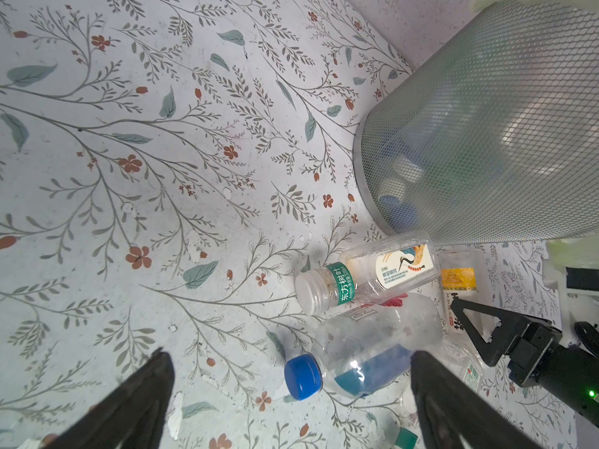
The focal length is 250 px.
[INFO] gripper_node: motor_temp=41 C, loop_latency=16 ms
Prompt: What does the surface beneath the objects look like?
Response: It is a pale surface with a printed pattern of leaves, branches and small reddish flowers.

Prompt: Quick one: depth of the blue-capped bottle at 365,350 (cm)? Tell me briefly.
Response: That's 22.3 centimetres.

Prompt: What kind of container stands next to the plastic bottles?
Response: A mesh wastebasket.

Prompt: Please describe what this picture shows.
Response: A wrist or gripper camera looks down on several plastic bottles lying beside a mesh wastebasket, with a black mechanical device at the right edge.

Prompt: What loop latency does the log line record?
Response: 16 ms.

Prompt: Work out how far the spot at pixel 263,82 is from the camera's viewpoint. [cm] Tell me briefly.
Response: 29.9 centimetres from the camera.

